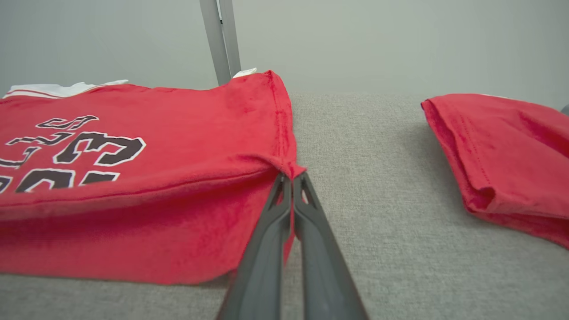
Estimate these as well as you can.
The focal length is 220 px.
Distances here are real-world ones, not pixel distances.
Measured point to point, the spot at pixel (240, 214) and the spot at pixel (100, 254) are 0.087 m apart.
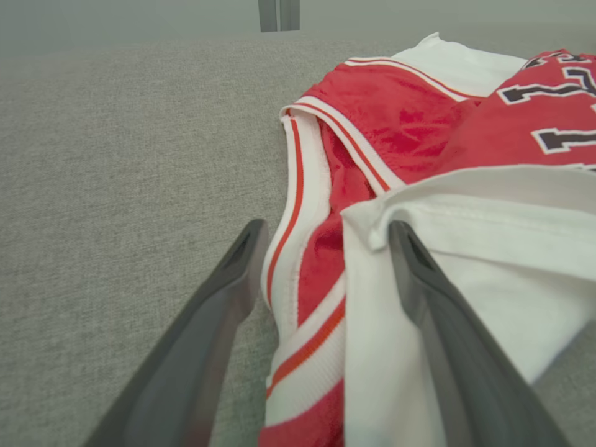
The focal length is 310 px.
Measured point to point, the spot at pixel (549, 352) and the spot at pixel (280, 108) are 0.187 m apart.
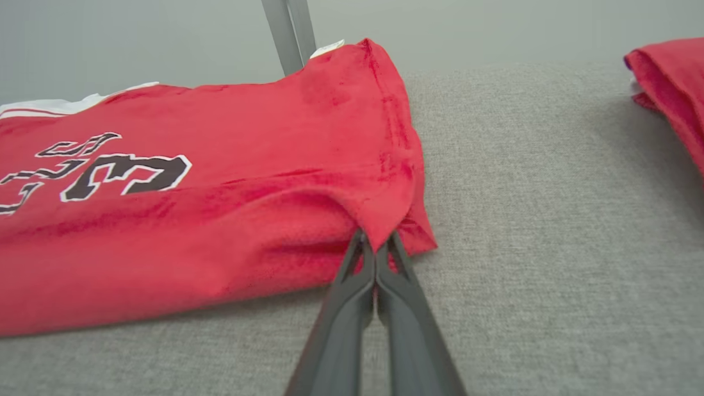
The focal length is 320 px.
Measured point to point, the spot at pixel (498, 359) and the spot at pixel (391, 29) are 0.551 m apart.
